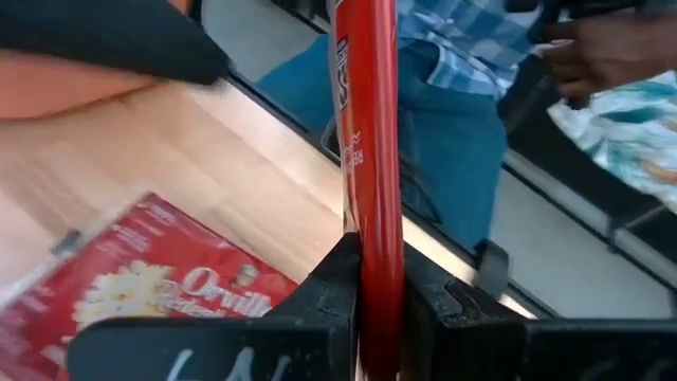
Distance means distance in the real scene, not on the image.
### Tell me how far it is between the spot at pixel [149, 116] and the spot at pixel [84, 305]. Tell me briefly.
Straight line: 6.2 inches.

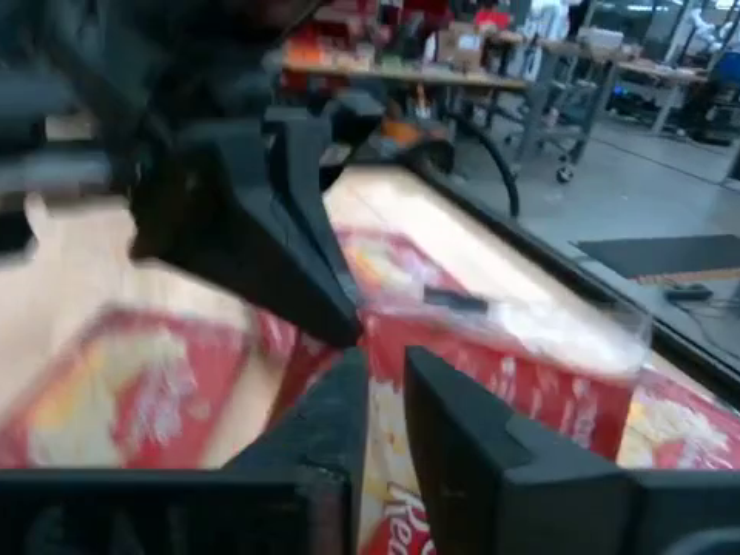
### Tell me how far it is between the spot at pixel [19, 216] and the spot at pixel [384, 210]. Tell me briefly.
Straight line: 18.6 inches.

